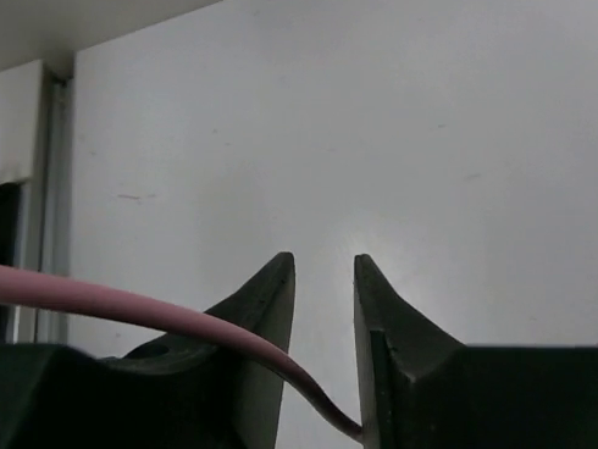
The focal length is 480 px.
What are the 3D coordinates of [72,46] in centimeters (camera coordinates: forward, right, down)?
(62.9, -29.0, -22.9)

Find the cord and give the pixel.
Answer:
(87,294)

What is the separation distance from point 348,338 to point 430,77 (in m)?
0.28

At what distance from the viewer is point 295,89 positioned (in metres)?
0.51

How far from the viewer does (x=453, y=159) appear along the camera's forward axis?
1.388ft

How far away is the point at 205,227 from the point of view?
45.4 cm

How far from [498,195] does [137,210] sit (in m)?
0.34

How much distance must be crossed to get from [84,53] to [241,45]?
0.22 m

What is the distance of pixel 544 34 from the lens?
0.46m

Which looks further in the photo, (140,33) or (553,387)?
(140,33)

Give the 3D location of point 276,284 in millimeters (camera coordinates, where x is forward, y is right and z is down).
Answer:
(118, -5, 14)

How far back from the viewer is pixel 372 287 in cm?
11.1

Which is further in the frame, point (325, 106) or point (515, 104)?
point (325, 106)

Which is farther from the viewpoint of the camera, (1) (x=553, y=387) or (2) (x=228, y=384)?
(2) (x=228, y=384)

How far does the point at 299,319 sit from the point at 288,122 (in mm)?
207

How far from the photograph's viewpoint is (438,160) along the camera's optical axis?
1.398ft

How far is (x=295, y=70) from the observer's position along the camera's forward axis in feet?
1.72

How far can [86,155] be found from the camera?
539 millimetres
